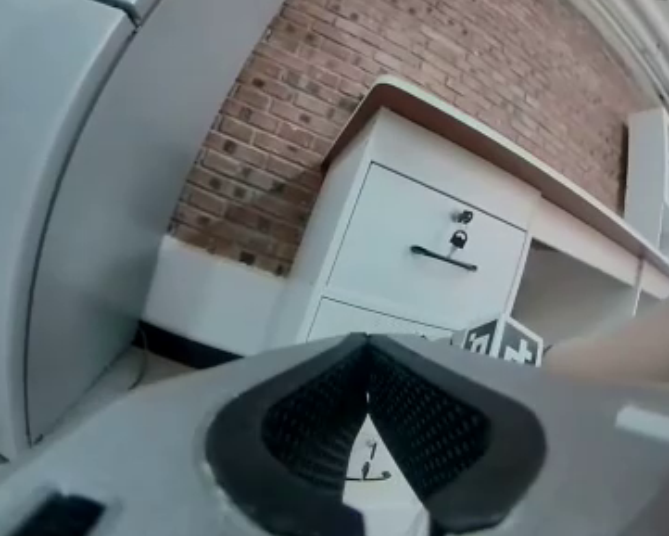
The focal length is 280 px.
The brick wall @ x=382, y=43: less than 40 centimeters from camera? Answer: no
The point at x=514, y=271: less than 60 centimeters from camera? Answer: yes
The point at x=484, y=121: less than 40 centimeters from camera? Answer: no
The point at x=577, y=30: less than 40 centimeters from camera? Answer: no
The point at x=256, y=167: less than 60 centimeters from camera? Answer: no
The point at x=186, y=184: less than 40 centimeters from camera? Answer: no
